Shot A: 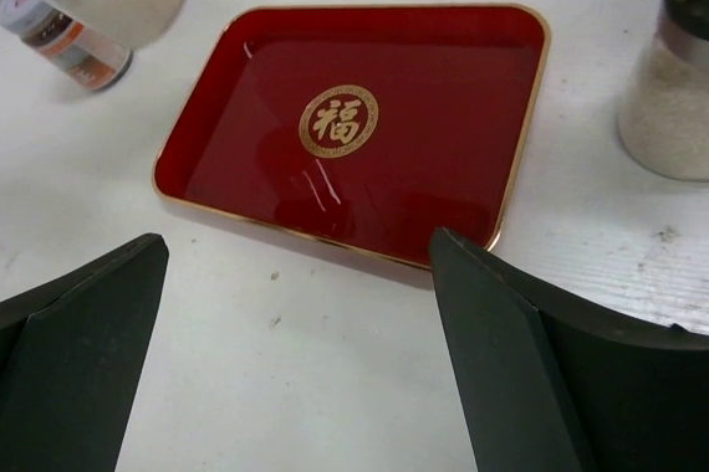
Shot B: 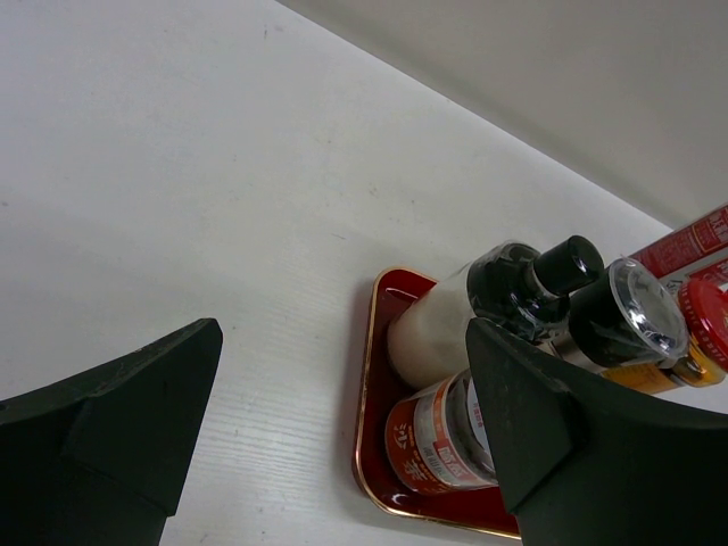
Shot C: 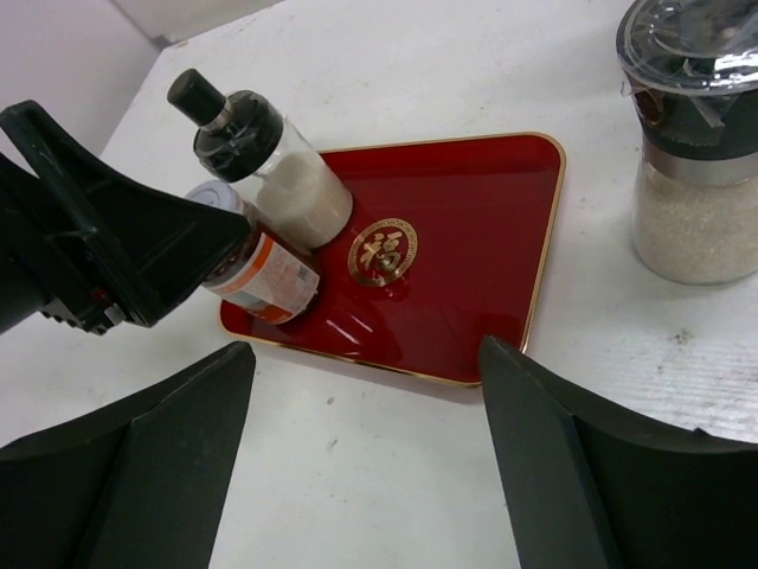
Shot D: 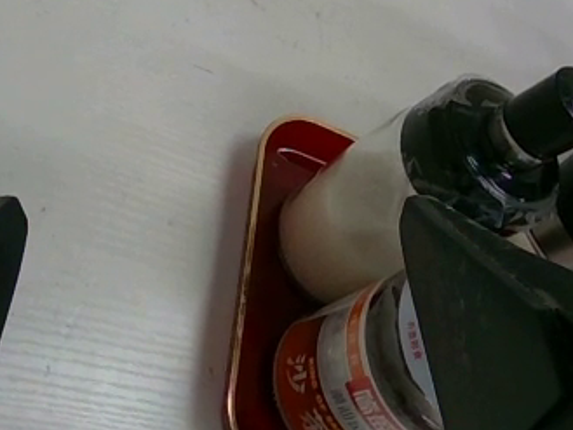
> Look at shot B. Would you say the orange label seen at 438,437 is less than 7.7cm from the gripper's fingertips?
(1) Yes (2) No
2
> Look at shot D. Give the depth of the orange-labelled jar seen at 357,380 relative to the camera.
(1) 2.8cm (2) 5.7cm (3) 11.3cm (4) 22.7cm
4
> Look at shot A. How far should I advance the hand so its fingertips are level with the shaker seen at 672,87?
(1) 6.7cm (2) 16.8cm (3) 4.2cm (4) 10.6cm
1
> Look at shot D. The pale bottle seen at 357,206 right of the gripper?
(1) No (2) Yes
2
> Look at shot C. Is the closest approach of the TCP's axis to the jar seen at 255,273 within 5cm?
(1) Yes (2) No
2
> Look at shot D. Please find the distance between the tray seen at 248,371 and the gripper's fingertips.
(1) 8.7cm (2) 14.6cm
2
